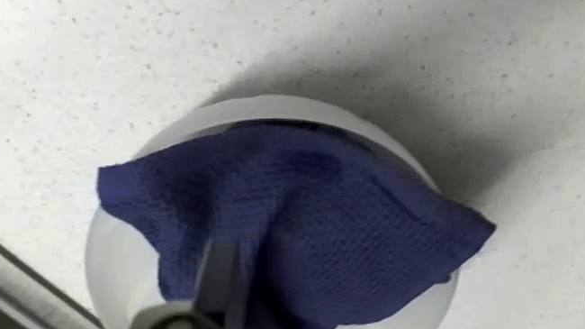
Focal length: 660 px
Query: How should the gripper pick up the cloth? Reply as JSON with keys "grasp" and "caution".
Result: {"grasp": "pinch a raised fold between the fingers and lift straight up", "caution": "don't press down hard or catch the rim of the white container"}
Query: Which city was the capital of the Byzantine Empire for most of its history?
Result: Constantinople
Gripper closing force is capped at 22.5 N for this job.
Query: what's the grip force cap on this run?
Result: The closing force is capped at 22.5 N.
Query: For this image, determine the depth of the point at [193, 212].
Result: Roughly 33.3 centimetres.
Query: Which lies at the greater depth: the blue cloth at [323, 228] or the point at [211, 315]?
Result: The blue cloth at [323, 228].
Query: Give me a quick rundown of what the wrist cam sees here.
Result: A dark blue textured cloth lies in and over a round white bowl on a pale speckled surface. A dark gripper finger reaches in from the bottom edge, over the cloth. There's a soft shadow to the upper right of the bowl and a strip of edging at the lower left.
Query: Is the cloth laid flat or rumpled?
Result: It's rumpled, with loose folds and its corners sticking out.
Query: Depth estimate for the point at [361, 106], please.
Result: Roughly 38.7 centimetres.
